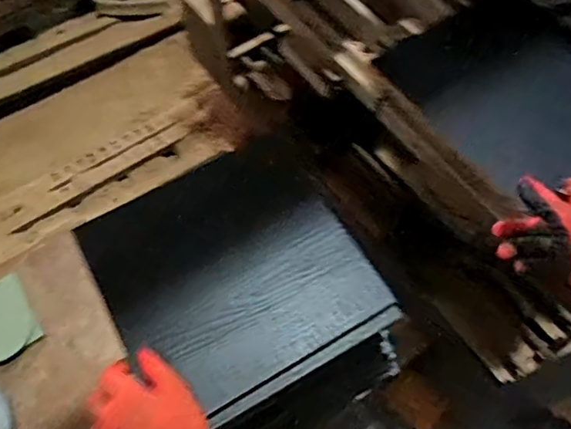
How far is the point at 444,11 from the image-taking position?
2.571ft

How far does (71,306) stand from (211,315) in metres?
0.755

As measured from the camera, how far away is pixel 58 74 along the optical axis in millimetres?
1906

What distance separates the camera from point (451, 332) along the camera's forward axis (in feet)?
3.445

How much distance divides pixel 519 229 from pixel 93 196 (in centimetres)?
127.5

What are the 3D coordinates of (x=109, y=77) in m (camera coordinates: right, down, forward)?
(-0.635, -0.492, 1.901)

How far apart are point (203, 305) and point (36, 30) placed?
172.4 centimetres

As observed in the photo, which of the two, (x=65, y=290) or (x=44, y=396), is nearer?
(x=44, y=396)

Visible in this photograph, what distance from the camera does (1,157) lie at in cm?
172.8

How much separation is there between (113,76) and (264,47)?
816mm

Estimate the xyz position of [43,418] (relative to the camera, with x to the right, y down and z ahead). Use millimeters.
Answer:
(-484, 408, 1064)

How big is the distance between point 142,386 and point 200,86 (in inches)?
53.16

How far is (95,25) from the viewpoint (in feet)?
6.227

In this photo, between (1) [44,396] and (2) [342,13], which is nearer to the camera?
(2) [342,13]

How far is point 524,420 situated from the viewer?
1028 mm

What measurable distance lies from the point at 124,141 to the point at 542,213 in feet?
4.379

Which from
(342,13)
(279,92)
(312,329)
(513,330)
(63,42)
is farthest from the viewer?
(63,42)

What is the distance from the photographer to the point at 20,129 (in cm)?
172.6

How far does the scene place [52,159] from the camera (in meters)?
1.777

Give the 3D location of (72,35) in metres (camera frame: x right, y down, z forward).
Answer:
(-0.762, -0.639, 1.879)

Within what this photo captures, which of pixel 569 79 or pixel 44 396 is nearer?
pixel 569 79

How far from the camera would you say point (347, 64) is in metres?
0.900

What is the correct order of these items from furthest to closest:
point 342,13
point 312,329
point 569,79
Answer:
1. point 342,13
2. point 569,79
3. point 312,329
